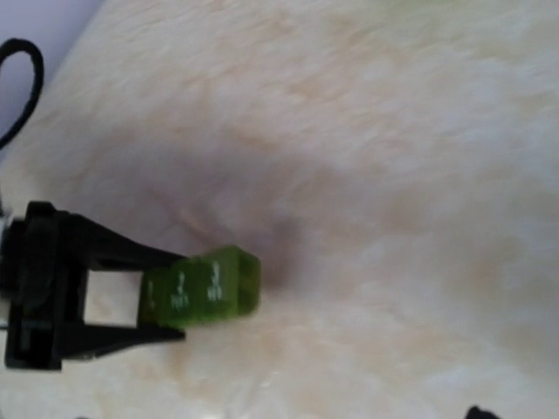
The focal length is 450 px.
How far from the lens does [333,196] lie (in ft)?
0.942

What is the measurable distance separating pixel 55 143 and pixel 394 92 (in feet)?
1.513

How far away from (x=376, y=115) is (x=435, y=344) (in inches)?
6.08

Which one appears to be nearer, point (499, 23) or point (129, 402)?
point (499, 23)

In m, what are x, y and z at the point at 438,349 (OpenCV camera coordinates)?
(0.084, 0.072, 0.215)

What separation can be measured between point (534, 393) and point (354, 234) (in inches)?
5.26

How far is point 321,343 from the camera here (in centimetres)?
25.1

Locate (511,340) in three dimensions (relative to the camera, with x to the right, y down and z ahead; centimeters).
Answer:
(11.5, 6.3, 19.7)

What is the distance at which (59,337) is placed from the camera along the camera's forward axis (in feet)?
0.750

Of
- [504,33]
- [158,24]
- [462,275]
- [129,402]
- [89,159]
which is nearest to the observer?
[462,275]

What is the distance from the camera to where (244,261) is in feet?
0.797

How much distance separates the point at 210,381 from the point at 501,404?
0.178 metres

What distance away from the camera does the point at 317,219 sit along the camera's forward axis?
28.7 centimetres

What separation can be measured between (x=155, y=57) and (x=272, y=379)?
1.288 ft

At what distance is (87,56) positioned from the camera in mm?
619

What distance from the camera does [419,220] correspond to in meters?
0.249

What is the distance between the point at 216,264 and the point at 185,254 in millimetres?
101

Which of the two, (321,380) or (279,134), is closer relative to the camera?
(321,380)

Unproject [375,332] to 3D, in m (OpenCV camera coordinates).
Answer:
(0.055, 0.067, 0.237)

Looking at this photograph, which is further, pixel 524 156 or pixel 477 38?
pixel 477 38

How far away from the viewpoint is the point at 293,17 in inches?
15.16

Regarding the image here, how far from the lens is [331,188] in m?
0.290

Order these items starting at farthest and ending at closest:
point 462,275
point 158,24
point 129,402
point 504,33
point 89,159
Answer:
point 158,24 > point 89,159 > point 129,402 > point 504,33 > point 462,275
